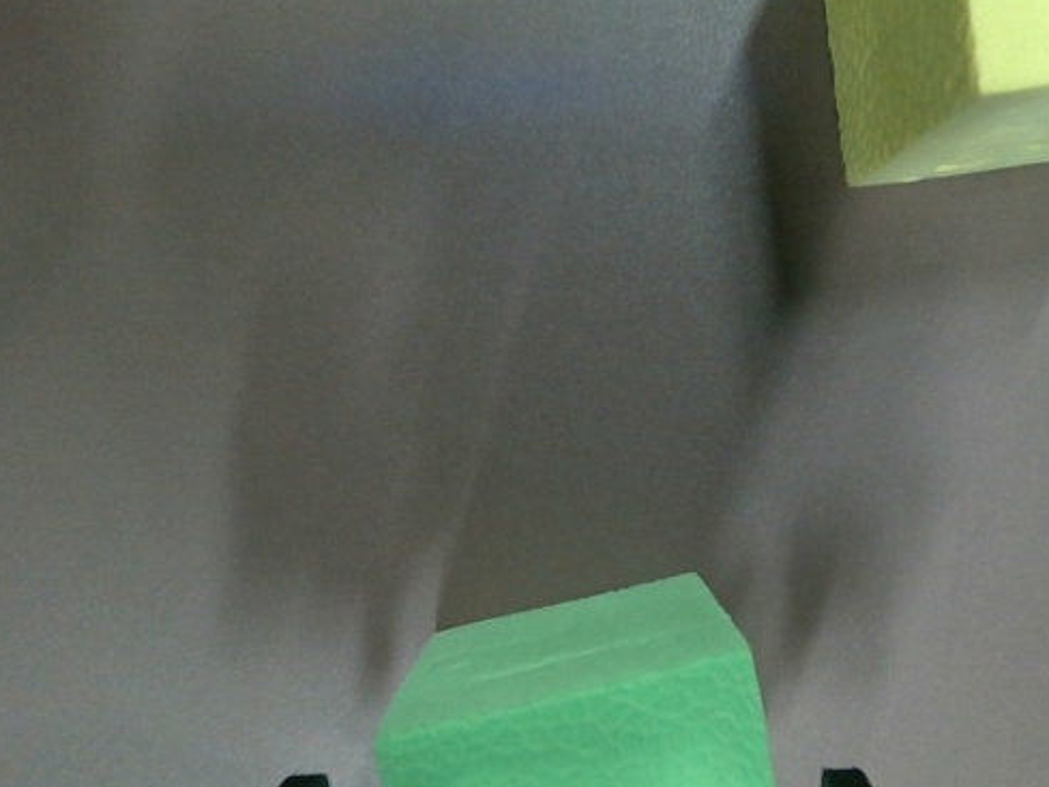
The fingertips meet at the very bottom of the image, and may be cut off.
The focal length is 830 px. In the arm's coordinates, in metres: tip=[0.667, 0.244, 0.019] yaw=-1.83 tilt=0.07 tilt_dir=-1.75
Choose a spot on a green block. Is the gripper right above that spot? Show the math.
Green block: pixel (573, 755)
Going straight down, the gripper lands at: (578, 781)
Offset right in the picture ≈ -0.002 m
Offset up in the picture ≈ 0.021 m
Picture right, in the arm's axes = (cos(yaw), sin(yaw)) = (cos(-1.83), sin(-1.83)) = (-0.256, -0.967)
Picture up, in the arm's axes = (-sin(yaw), cos(yaw)) = (0.967, -0.256)
Move = offset right × picture right + offset up × picture up = -0.002 × (-0.256, -0.967) + 0.021 × (0.967, -0.256) = (0.021, -0.003) m
Goal = tip + move = (0.667, 0.244) + (0.021, -0.003) = (0.688, 0.241) m
Distance to move = √(0.021² + (-0.003)²) = 0.021 m
Lined up (within 0.02 m)? 0.021 ≥ 0.02, so no
